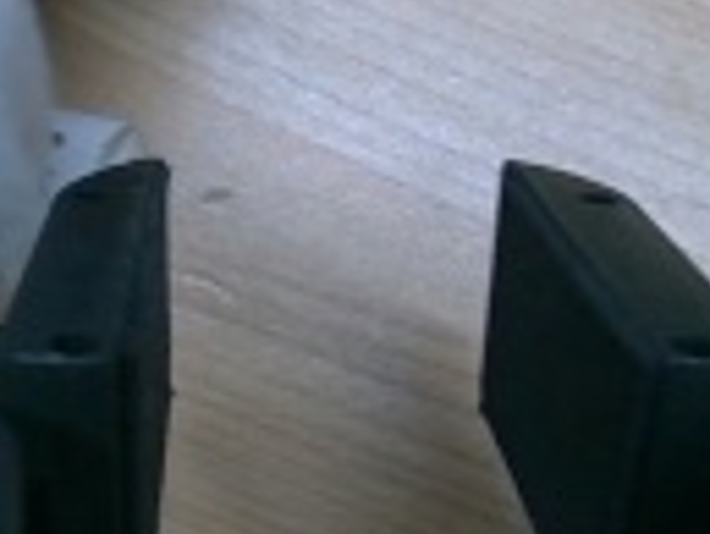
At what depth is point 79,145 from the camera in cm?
11.5

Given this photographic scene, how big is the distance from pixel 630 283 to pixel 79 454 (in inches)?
1.43

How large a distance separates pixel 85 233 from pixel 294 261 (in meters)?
0.042

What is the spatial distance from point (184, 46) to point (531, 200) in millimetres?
52

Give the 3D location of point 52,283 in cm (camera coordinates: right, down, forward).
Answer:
(-1.9, 0.1, 7.5)

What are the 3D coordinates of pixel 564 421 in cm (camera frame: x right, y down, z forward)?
(1.4, 1.0, 8.4)

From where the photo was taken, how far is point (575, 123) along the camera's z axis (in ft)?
0.422

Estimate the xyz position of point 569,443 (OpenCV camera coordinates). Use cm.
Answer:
(1.4, 1.2, 8.3)

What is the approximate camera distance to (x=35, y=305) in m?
0.073

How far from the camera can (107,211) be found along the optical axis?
85 millimetres

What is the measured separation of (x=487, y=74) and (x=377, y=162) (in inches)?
0.62

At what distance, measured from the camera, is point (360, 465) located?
0.117m

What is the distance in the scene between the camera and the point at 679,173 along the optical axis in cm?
12.8

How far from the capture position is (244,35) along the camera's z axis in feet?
0.423

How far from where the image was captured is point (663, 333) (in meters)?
0.073

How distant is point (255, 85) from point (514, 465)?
5.1cm

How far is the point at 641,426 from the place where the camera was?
0.238 feet
